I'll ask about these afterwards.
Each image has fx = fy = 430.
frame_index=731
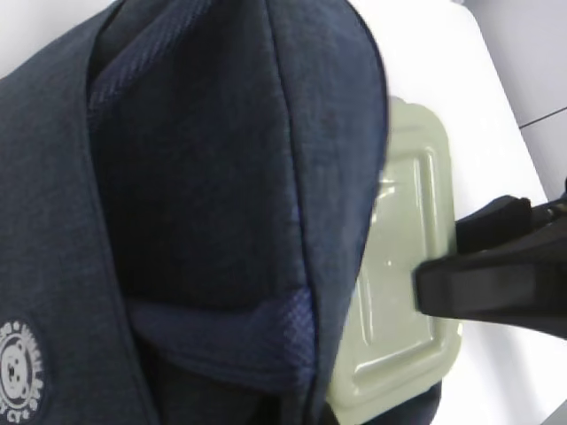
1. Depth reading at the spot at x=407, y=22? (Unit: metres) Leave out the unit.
0.620
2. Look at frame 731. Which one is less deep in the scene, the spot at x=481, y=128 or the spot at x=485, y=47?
spot at x=481, y=128
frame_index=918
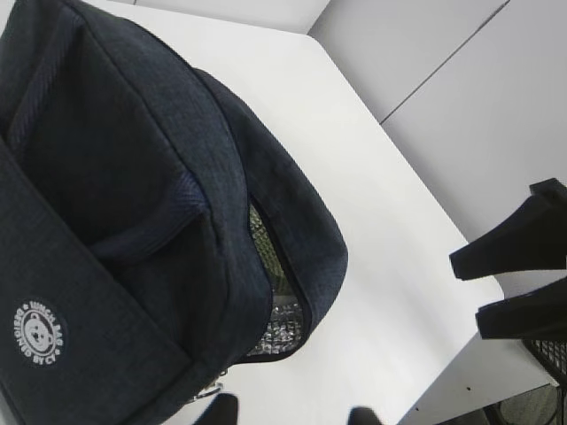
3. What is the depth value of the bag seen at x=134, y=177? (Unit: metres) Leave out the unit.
0.207
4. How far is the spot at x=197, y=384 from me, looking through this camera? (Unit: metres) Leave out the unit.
0.209
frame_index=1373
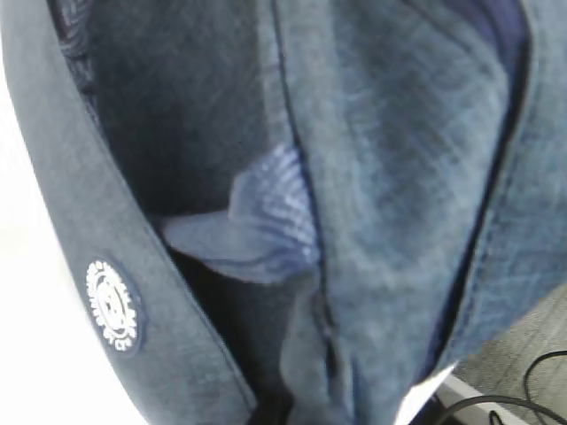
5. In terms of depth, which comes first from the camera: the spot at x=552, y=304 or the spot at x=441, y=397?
spot at x=441, y=397
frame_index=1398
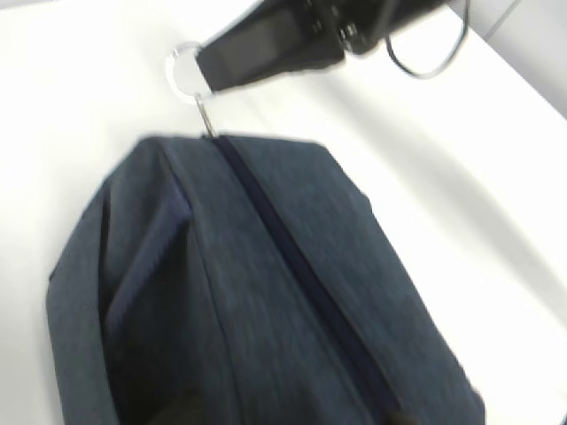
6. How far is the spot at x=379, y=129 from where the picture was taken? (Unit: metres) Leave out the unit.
0.516
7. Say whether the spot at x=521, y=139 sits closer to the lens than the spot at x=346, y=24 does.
No
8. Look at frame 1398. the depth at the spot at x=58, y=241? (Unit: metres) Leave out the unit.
0.354
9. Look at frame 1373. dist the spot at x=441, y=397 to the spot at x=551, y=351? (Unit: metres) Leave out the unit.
0.535
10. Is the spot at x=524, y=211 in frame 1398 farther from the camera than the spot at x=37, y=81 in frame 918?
Yes
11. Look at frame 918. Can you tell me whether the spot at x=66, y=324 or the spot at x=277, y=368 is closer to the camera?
spot at x=66, y=324
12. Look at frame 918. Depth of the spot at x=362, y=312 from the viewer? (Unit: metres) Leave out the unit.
0.480
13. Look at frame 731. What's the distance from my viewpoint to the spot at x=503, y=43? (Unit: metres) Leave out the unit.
0.689
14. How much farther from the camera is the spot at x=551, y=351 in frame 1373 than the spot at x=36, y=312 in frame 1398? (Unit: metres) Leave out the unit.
0.667
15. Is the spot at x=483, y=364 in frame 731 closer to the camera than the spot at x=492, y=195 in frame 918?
Yes
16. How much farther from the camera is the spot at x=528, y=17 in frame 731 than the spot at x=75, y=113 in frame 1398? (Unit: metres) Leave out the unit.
0.234
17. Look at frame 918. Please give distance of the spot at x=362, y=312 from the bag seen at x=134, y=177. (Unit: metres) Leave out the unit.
0.344
